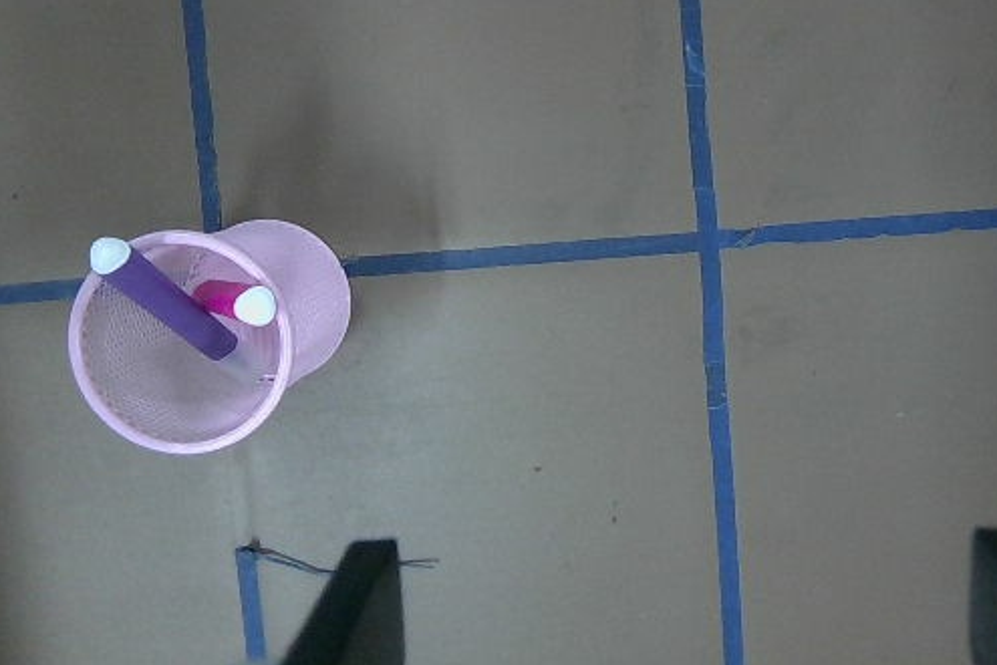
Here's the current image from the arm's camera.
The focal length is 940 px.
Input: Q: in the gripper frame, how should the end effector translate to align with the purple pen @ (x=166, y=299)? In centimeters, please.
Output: left by 19.2, then up by 0.1
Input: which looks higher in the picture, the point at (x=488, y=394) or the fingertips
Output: the point at (x=488, y=394)
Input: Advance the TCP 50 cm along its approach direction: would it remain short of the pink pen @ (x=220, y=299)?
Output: nope
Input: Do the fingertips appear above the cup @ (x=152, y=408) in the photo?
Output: nope
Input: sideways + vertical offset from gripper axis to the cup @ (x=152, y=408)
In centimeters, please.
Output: left by 20.6, then down by 4.8
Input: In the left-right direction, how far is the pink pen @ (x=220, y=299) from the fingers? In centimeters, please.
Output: left by 17.8
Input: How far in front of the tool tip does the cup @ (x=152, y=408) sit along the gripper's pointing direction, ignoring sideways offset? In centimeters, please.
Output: 23.0
